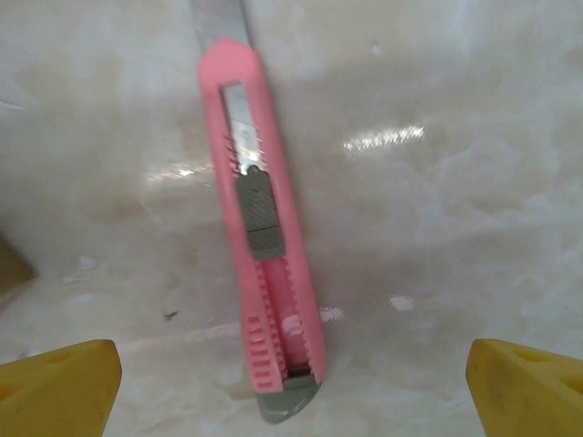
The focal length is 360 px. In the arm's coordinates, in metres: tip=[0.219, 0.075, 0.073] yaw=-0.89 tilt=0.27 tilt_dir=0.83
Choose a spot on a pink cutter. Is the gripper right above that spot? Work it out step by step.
Pink cutter: at (282, 332)
Going straight down, the gripper lands at: (298, 284)
Offset right in the image ≈ -0.007 m
Offset up in the image ≈ -0.024 m
Image right, in the arm's axes = (cos(yaw), sin(yaw)) = (cos(-0.89), sin(-0.89)) = (0.629, -0.777)
Image up, in the arm's axes = (-sin(yaw), cos(yaw)) = (0.777, 0.629)
Move = offset right × image right + offset up × image up = -0.007 × (0.629, -0.777) + (-0.024) × (0.777, 0.629) = (-0.023, -0.010) m
New position = tip + move = (0.219, 0.075) + (-0.023, -0.010) = (0.196, 0.065) m
Length of the move = √((-0.023)² + (-0.010)²) = 0.025 m
Lined up (within 0.02 m)? 0.025 ≥ 0.02, so no
